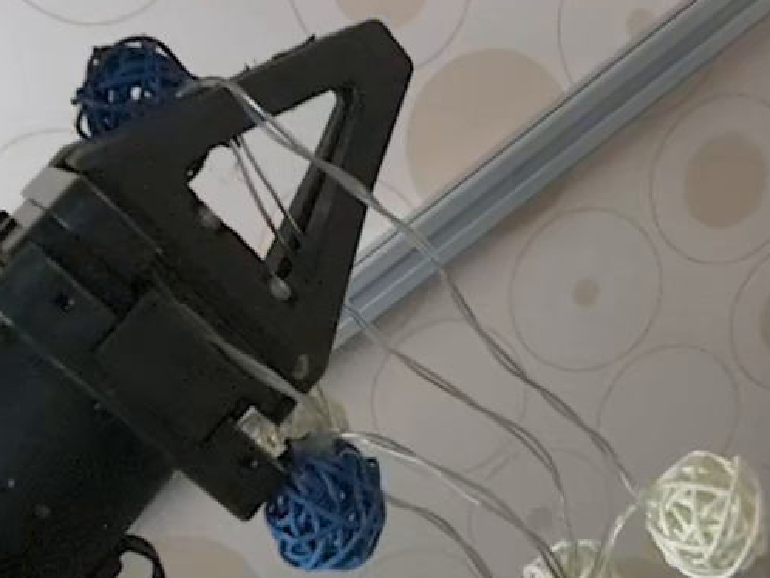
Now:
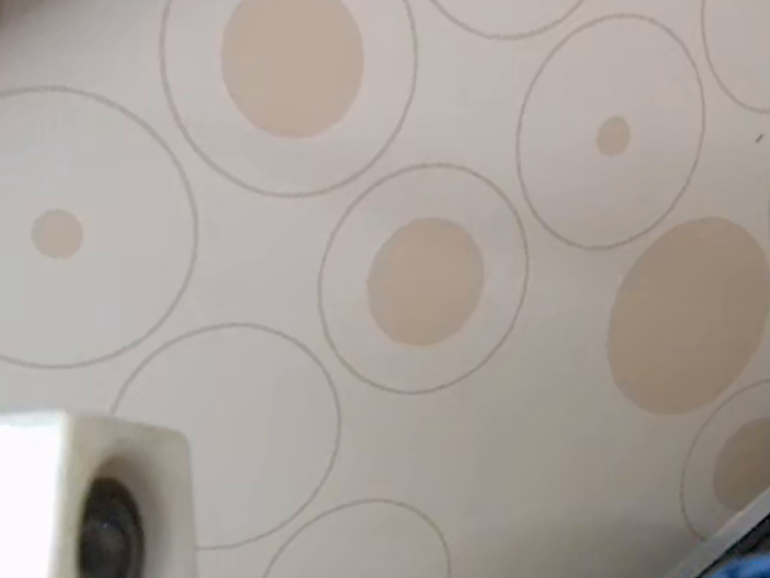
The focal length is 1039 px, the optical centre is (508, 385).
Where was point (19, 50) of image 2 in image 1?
[576, 188]
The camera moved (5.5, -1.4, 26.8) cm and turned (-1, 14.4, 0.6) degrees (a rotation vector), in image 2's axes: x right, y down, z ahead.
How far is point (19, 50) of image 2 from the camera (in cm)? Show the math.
Same point in image 1: (576, 188)
Lens distortion: small, but non-square pixels can throw off triangulation
Estimated depth ≈ 37.4 cm
